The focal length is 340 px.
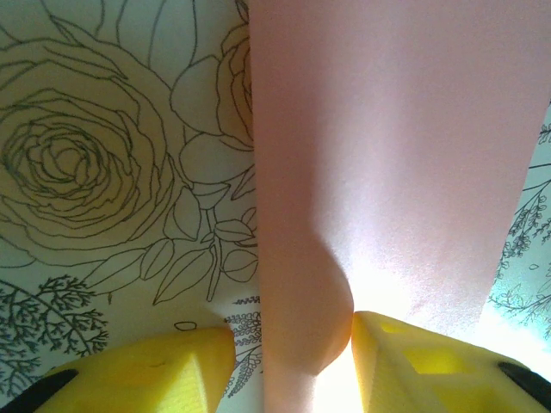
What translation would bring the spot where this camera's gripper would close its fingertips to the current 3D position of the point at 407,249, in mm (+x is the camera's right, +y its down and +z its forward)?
(35, -22, 3)

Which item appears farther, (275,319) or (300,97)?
(275,319)

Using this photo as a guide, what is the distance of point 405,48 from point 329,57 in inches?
0.72

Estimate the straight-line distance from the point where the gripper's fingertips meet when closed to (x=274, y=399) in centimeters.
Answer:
2.9

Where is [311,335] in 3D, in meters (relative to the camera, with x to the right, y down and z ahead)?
(0.009, 0.037, 0.096)

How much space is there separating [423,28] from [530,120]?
0.049 meters

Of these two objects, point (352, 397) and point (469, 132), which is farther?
point (352, 397)

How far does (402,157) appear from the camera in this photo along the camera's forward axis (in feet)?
0.271

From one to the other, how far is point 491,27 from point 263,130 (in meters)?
0.059

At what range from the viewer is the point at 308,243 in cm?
8.3

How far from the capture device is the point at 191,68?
60mm

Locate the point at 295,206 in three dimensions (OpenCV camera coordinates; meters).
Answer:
(0.004, 0.000, 0.078)

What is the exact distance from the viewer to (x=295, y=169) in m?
0.074

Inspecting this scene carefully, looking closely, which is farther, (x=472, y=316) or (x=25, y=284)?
(x=472, y=316)

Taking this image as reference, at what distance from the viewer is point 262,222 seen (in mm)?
78

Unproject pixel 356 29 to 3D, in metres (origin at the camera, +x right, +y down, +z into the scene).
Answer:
(0.016, -0.035, 0.066)

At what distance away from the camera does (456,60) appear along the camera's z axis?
77mm

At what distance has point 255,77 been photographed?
6.4 cm

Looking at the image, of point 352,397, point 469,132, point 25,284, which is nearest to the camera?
point 25,284

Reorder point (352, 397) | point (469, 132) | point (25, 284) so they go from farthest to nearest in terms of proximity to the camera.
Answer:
1. point (352, 397)
2. point (469, 132)
3. point (25, 284)

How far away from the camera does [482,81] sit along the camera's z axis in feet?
0.269

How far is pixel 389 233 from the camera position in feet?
0.299

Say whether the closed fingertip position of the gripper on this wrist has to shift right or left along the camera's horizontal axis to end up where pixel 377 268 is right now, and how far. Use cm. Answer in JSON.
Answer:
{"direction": "right", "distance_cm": 2.6}

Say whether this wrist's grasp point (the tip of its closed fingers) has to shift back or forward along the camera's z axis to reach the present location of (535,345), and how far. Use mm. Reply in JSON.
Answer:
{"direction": "forward", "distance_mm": 64}

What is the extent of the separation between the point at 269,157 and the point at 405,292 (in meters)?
0.065

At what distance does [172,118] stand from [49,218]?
0.030 m
